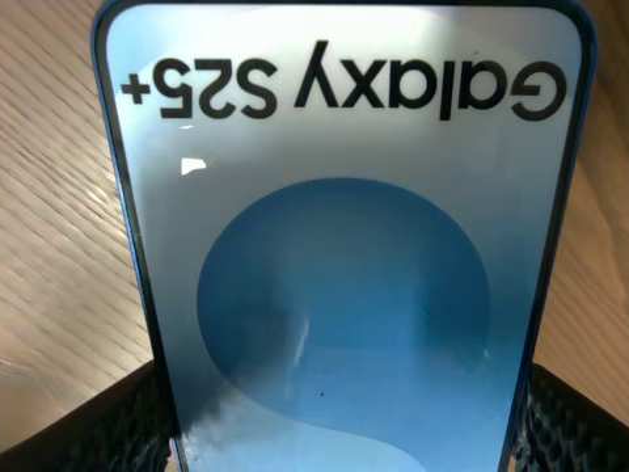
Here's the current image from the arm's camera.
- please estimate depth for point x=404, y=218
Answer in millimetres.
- That's 72 millimetres.
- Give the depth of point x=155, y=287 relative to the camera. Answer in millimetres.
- It's 80 millimetres away.
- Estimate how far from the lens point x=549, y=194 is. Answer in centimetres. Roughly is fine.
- That's 7 centimetres.
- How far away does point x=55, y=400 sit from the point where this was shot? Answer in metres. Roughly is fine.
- I'd estimate 0.19 metres.
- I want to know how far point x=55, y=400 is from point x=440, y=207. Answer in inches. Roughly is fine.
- 7 inches
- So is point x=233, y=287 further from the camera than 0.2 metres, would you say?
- No.
